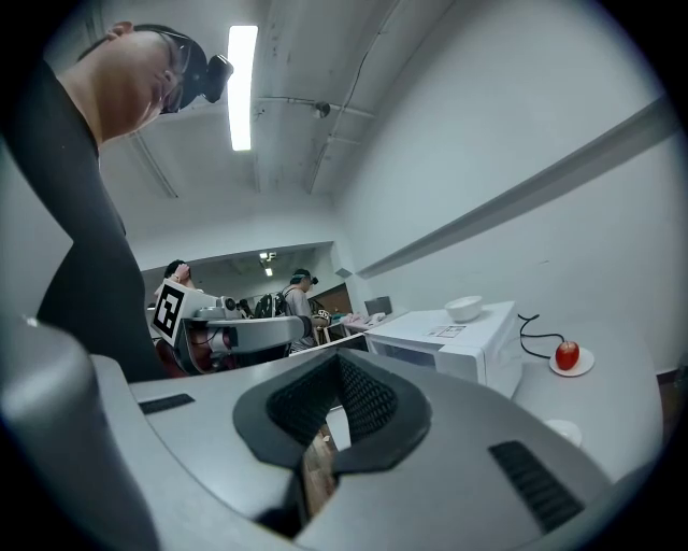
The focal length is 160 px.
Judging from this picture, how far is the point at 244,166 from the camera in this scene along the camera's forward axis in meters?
2.15

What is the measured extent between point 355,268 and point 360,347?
225.0 centimetres

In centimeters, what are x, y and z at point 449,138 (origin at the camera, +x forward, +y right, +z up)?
(92.0, 85.1, 104.3)

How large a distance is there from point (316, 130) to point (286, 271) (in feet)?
13.36

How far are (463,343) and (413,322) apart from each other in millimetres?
288

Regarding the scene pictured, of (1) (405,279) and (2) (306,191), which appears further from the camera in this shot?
(2) (306,191)

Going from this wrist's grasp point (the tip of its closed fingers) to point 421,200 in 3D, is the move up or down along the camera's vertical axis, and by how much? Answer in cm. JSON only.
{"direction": "up", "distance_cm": 71.1}

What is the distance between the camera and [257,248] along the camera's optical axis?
2397mm

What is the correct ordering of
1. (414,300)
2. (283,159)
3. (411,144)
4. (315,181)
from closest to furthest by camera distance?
(411,144) → (414,300) → (283,159) → (315,181)

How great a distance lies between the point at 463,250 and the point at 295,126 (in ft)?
7.98

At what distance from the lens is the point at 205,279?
4187 mm

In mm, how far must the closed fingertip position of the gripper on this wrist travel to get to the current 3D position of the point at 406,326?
485

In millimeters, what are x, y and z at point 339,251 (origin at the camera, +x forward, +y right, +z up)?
(2834, -43, 348)

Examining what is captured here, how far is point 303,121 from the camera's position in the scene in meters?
1.62

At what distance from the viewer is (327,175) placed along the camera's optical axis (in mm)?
2554

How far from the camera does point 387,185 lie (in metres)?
1.70

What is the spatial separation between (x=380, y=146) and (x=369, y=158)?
239mm

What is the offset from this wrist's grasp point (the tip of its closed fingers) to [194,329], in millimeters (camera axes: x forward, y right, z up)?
(22, -146, -8)

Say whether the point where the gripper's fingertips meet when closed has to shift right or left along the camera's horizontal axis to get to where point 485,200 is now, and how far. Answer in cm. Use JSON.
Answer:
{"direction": "right", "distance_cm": 101.1}

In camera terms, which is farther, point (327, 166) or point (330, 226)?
point (330, 226)

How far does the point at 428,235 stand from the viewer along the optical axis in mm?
1410

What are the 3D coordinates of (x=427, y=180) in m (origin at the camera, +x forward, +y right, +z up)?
(1.243, 0.765, 0.810)

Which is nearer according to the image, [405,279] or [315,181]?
[405,279]

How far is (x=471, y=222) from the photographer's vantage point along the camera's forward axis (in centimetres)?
108.7

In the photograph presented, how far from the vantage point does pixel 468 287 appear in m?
1.21

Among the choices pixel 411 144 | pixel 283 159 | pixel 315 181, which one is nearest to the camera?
pixel 411 144

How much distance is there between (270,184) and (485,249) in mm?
3225
